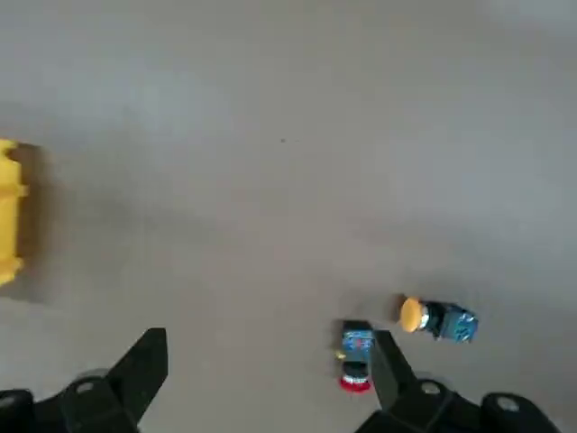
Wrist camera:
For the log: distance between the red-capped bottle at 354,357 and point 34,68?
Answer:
0.49 meters
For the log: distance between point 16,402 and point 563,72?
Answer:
0.51 meters
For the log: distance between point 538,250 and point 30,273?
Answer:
0.61 meters
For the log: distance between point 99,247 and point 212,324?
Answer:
0.16 meters
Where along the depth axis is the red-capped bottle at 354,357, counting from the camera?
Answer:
0.41 meters
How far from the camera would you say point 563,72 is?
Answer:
0.37 meters
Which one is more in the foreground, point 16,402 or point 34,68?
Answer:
point 16,402
